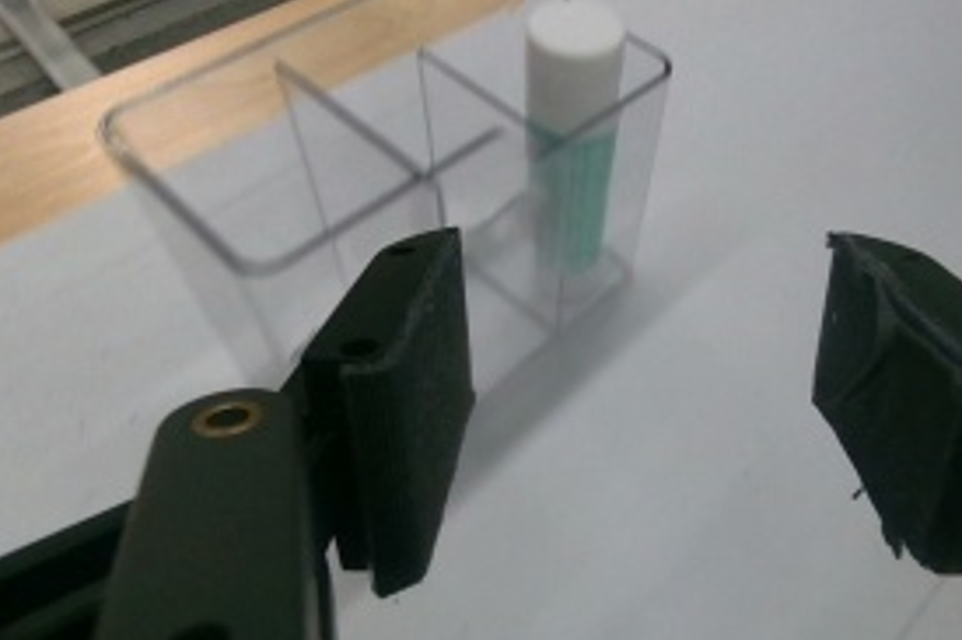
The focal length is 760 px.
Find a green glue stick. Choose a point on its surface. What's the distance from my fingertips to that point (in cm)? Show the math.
Where the fingertips would meet: pixel (628, 331), depth: about 10.8 cm
Green glue stick: pixel (575, 29), depth: about 22.1 cm
Forward = object depth - fingertip depth = 22.1 - 10.8 = 11.3 cm
Right of the fingertips: about -1.0 cm
Down from the fingertips: about -9.3 cm
Total distance = sqrt(forward^2 + right^2 + down^2) = sqrt(11.3^2 + (-1.0)^2 + (-9.3)^2) = 14.7 cm
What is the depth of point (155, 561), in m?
0.06
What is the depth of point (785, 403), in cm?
24.6
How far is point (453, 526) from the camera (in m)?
0.22
